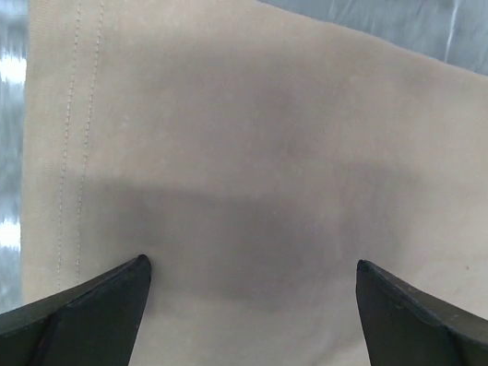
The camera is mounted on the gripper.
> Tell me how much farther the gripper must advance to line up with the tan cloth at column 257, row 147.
Counting only the direction the gripper points, the tan cloth at column 257, row 147 is ahead of the jaw tips by 1.5 in.
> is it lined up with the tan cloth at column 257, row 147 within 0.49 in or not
nope
